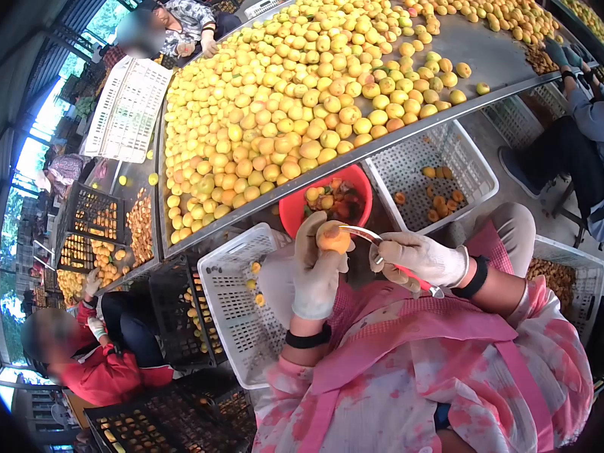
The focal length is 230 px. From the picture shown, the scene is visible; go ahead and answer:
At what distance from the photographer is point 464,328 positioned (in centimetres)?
21.4

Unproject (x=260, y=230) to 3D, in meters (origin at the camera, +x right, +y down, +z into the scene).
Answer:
(-0.138, 0.013, 0.763)

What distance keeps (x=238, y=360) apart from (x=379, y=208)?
790 mm

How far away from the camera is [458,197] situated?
2.401 ft

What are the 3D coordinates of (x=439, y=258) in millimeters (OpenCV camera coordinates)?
(167, 41, 245)

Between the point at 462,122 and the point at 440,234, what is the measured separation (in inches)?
19.93

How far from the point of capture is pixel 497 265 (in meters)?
0.354

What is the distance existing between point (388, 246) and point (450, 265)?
89mm

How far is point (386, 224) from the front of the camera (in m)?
0.864

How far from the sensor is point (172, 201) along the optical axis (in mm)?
713

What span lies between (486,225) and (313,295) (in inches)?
17.75

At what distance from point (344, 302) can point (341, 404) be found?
11.39 inches

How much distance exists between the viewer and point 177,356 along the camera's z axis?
33.27 inches

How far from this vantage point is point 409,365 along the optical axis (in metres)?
0.216

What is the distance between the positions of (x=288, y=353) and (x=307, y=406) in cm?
9.5

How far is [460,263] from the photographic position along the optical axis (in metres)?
0.245

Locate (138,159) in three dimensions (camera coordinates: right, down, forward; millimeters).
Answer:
(-768, -300, 850)

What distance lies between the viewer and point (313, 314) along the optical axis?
0.986 feet
